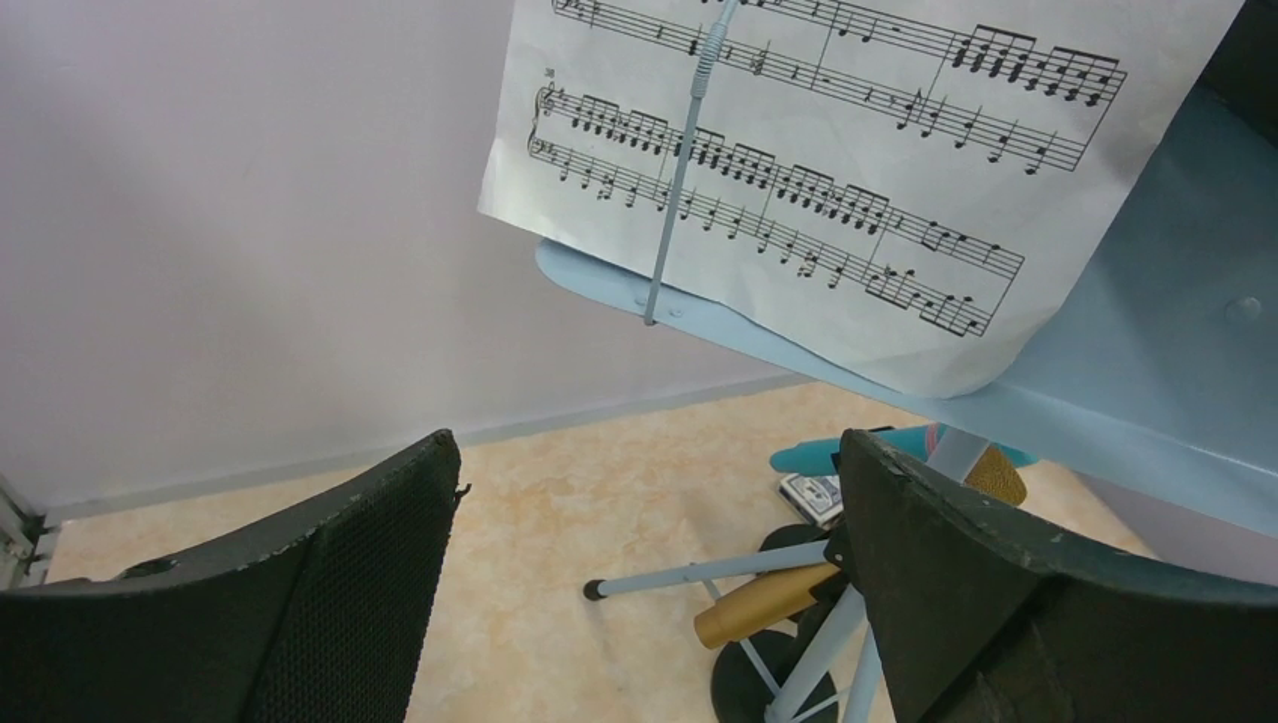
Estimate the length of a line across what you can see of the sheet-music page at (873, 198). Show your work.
True span ≈ 22.5 cm
Opposite edges: (481, 198), (1125, 198)
Apparent span = 1125 − 481 = 644 px
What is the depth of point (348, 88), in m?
0.489
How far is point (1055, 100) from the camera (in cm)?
17.5
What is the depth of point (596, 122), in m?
0.249
